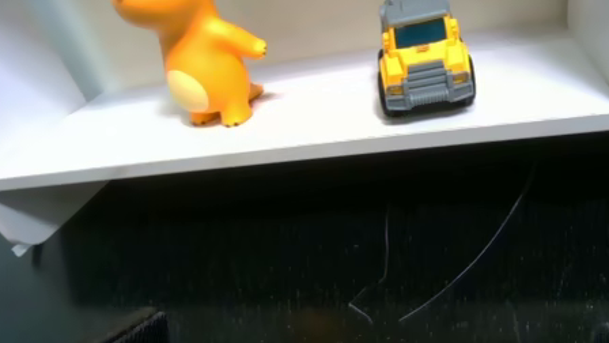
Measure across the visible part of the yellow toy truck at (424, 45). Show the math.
True size ≈ 5.4 cm
Edge pixels: (379, 53), (463, 40)
Apparent size = √((463 - 379)² + (53 - 40)²) = 85 px
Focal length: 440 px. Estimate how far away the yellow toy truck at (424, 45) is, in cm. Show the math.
Depth = focal length × true size / apparent size = 440 × 5.4 / 85 = 28.0 cm
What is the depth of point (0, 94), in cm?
42.7
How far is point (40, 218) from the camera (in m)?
0.460
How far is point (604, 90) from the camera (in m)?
0.281
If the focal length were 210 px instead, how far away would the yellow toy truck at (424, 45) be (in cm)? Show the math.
Depth = focal length × true size / apparent size = 210 × 5.4 / 85 = 13.3 cm
